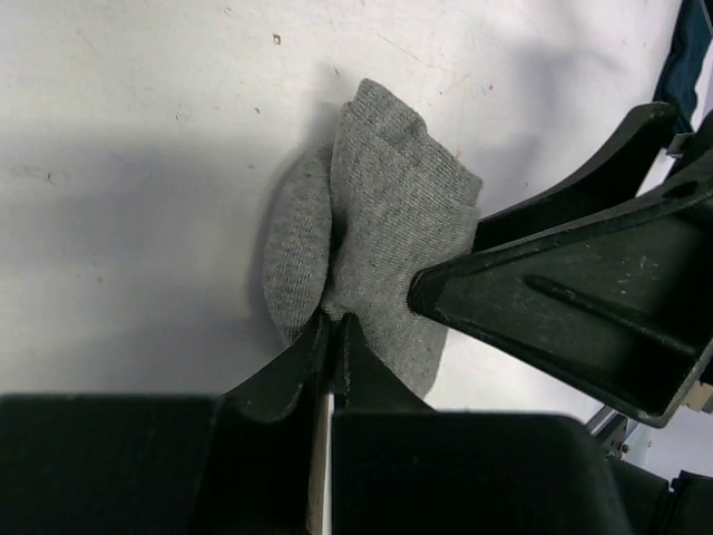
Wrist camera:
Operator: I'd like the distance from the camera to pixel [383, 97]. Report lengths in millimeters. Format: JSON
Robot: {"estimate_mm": 132}
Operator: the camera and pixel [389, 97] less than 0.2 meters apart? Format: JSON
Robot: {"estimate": true}
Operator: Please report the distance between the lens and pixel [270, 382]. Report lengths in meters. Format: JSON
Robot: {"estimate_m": 0.085}
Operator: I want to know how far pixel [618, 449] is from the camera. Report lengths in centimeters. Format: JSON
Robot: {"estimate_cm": 51.1}
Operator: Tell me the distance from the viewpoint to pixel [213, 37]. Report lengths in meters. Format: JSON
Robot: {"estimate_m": 0.121}
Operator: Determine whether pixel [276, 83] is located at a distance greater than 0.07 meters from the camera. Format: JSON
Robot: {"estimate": true}
